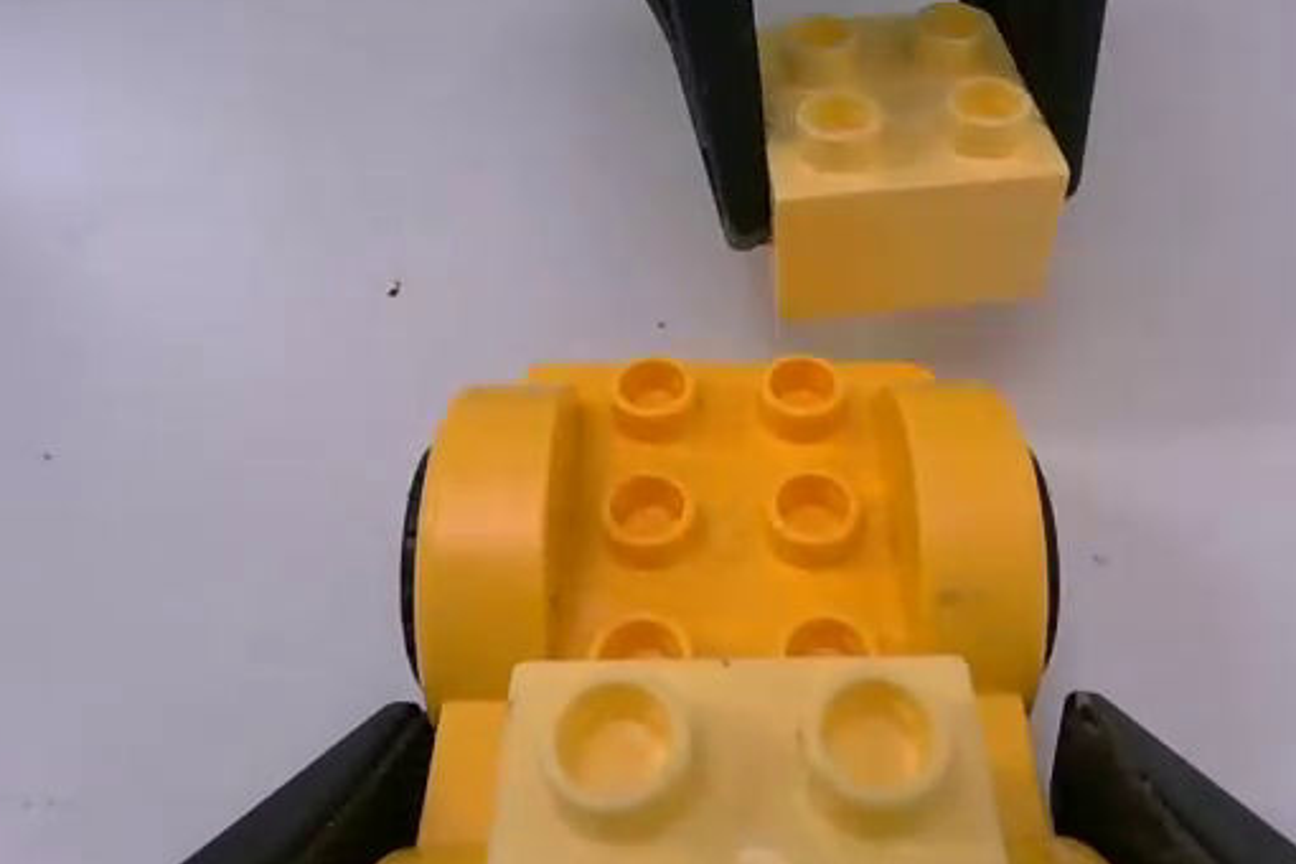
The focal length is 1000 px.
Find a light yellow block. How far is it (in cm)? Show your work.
Position in the image: (773, 822)
Edge pixels: (496, 823), (997, 823)
Apparent size = 997 - 496 = 501 px
Real size ≈ 3.1 cm
Distance from the camera = focal length * real size / apparent size = 1000 * 3.1 / 501 = 6.2 cm
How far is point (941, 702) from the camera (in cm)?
6.7
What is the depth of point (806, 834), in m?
0.062
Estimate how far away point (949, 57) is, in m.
0.118
